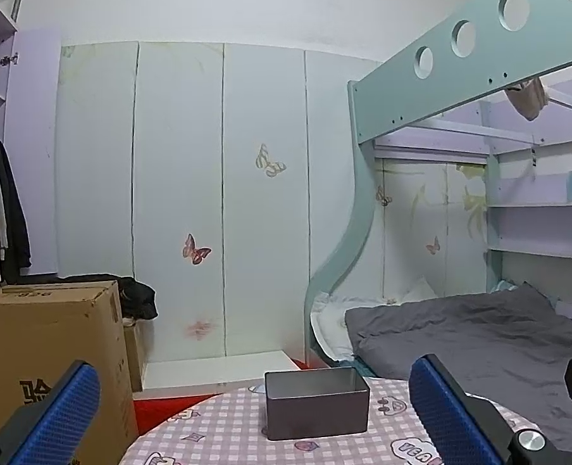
closer one (the spot at (x=9, y=315), the spot at (x=407, y=358)):
spot at (x=9, y=315)
depth reading for the spot at (x=285, y=342) (centimetres):
177
depth at the spot at (x=198, y=320) (centimetres):
167
the spot at (x=348, y=174) distance to camera (centimetres):
184
depth at the spot at (x=255, y=165) (centimetres):
172
the spot at (x=9, y=315) distance from the spot at (x=348, y=174) (centimetres):
152
